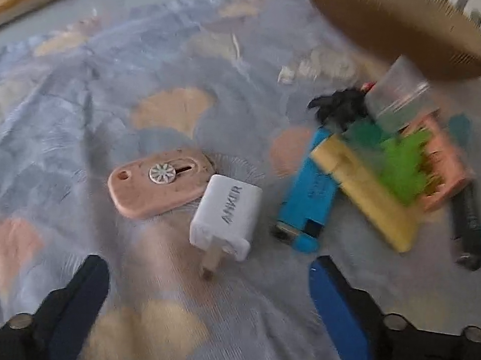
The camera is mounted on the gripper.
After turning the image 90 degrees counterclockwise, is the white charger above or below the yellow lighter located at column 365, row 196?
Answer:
Below
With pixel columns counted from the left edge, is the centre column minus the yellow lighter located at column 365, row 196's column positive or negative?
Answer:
Negative
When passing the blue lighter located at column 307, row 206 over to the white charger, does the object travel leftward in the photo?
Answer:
Yes
